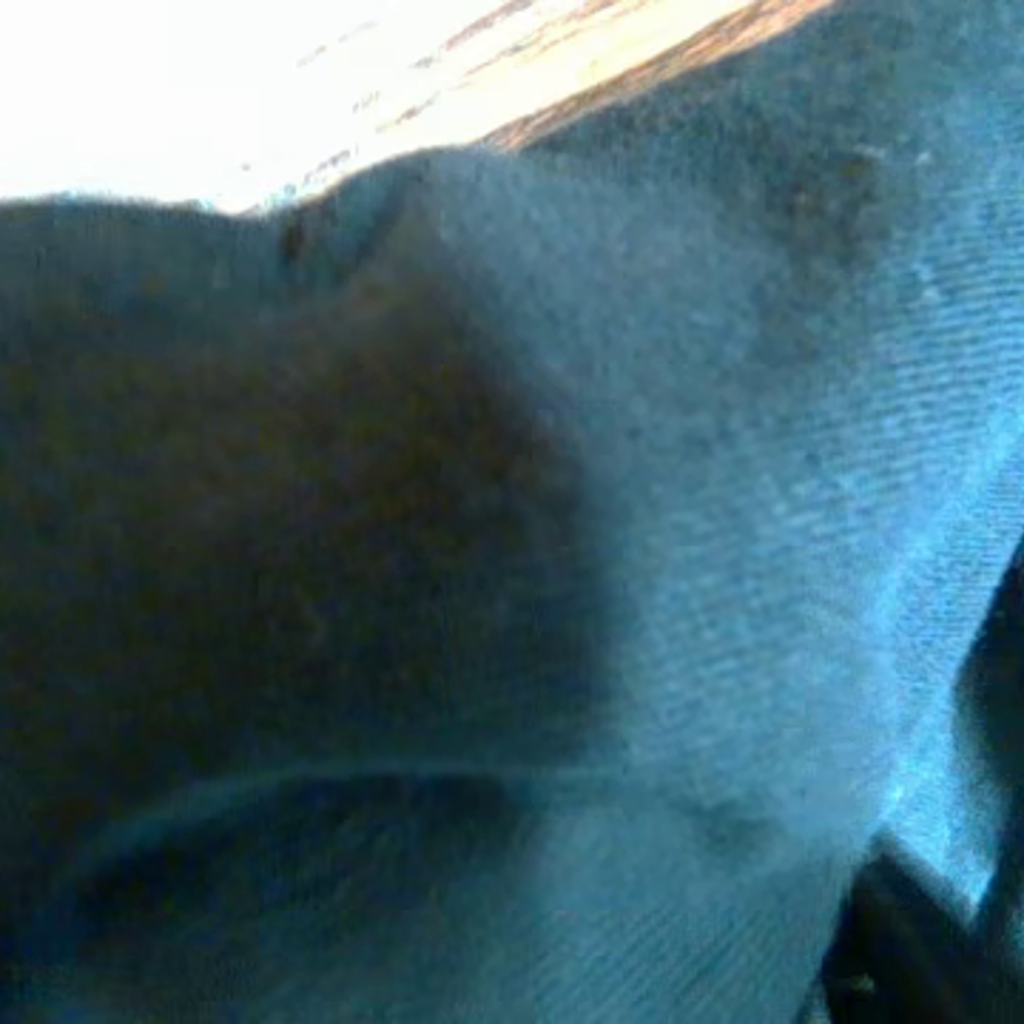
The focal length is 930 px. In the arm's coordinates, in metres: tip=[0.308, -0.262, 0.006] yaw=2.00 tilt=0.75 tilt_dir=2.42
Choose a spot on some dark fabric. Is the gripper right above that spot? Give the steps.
Dark fabric: at (399, 570)
Where the gripper would land: (617, 840)
Error right in the image ~ -0.028 m
Error up in the image ~ 0.034 m
Image right, in the arm's axes = (cos(yaw), sin(yaw)) = (cos(2.00), sin(2.00)) = (-0.416, 0.909)
Image up, in the arm's axes = (-sin(yaw), cos(yaw)) = (-0.909, -0.416)
Move = error right * image right + error up * image up = -0.028 * (-0.416, 0.909) + 0.034 * (-0.909, -0.416) = (-0.019, -0.040) m
Goal = tip + move = (0.308, -0.262) + (-0.019, -0.040) = (0.289, -0.302) m
Length of the move = sqrt((-0.019)**2 + (-0.040)**2) = 0.044 m
Lined up (within 0.02 m)? 0.044 >= 0.02, so no
